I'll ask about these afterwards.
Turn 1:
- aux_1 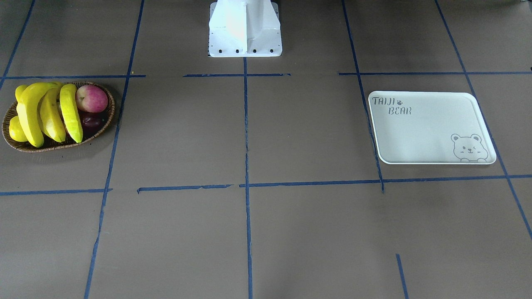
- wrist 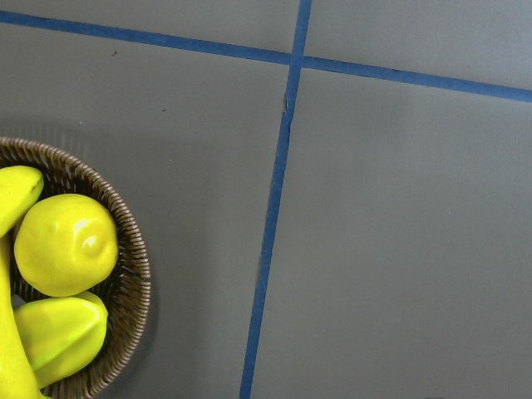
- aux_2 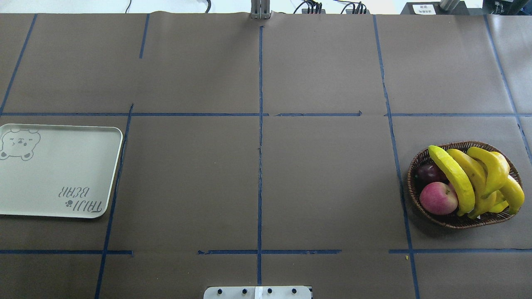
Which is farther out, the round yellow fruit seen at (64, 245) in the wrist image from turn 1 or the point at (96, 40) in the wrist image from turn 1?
the point at (96, 40) in the wrist image from turn 1
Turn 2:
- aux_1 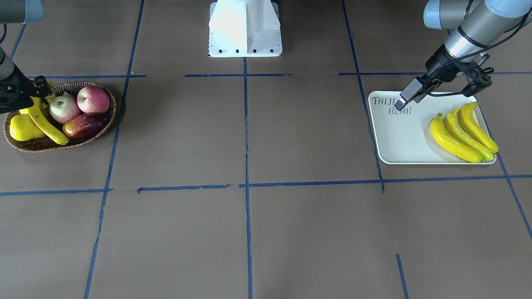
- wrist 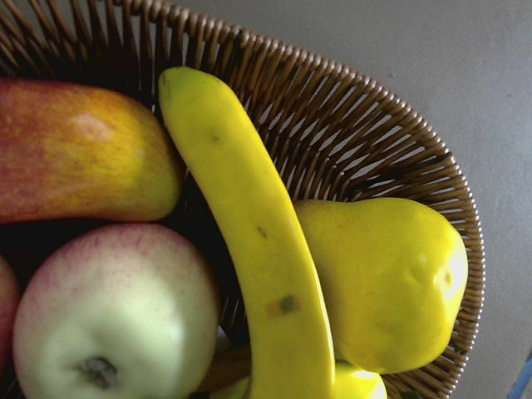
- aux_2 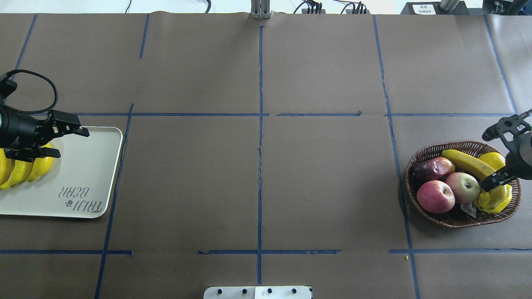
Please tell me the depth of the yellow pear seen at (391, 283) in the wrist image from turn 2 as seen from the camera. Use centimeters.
about 14.6 centimetres
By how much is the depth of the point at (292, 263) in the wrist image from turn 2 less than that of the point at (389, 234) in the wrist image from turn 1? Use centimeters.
22.9 centimetres
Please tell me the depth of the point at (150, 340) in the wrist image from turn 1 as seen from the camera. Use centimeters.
about 35.9 centimetres
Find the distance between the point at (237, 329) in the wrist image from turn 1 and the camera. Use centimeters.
about 35.9 centimetres
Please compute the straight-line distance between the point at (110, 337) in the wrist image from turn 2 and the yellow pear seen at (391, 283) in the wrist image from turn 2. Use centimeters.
about 10.2 centimetres
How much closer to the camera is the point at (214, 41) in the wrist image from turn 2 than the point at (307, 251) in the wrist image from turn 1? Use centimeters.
20.5 centimetres
